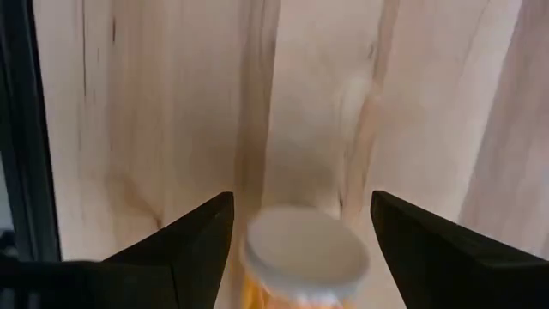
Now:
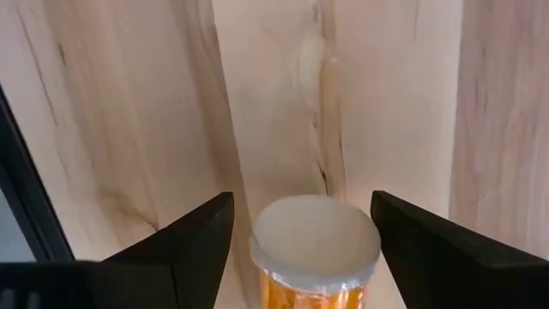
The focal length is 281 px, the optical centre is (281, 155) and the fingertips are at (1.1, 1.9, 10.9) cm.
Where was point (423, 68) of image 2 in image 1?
[454, 124]
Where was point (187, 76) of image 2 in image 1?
[235, 81]
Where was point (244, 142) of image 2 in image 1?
[274, 155]
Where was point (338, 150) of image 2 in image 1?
[360, 182]
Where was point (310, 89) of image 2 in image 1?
[349, 120]
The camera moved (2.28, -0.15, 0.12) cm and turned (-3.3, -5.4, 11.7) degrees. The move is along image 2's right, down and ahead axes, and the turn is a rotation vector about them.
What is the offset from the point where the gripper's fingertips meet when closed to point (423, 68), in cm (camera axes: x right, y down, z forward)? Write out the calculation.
In image 1: (454, 124)
Lens distortion: small
Without the rotation = (454, 124) rotated by (3.3, 5.4, -11.7) degrees = (482, 65)
Shift in x = 482 - 423 = 59 px
Pixels from centre = 482 - 281 = 201 px
Depth = (focal length · move right - pixels from centre · move ahead) / shift = (281 · 2.28 - 201 · 0.12) / 59 = (640.68 - 24.12) / 59 = 616.56 / 59 = 10.5 cm
Right of the camera = (x - centre x) · depth / focal length = (423 - 281) · 10.5 / 281 = 5.3 cm
Down from the camera = (y - centre y) · depth / focal length = (68 - 155) · 10.5 / 281 = -3.3 cm
Offset = (right, down, depth) - fingertips = (5.3, -3.3, 10.5) - (1.1, 1.9, 10.9) = (4.2, -5.2, -0.4) cm
Between the fingers? no
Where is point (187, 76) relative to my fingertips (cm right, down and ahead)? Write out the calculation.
In image 1: (235, 81)
Lens distortion: small
Without the rotation = (235, 81) rotated by (3.3, 5.4, -11.7) degrees = (246, 73)
Shift in x = 246 - 187 = 59 px
Pixels from centre = 246 - 281 = -35 px
Depth = (focal length · move right - pixels from centre · move ahead) / shift = (281 · 2.28 - (-35) · 0.12) / 59 = (640.68 - (-4.2)) / 59 = 644.88 / 59 = 10.9 cm
Right of the camera = (x - centre x) · depth / focal length = (187 - 281) · 10.9 / 281 = -3.6 cm
Down from the camera = (y - centre y) · depth / focal length = (76 - 155) · 10.9 / 281 = -3.1 cm
Offset = (right, down, depth) - fingertips = (-3.6, -3.1, 10.9) - (1.1, 1.9, 10.9) = (-4.7, -5.0, 0.0) cm
Between the fingers? no
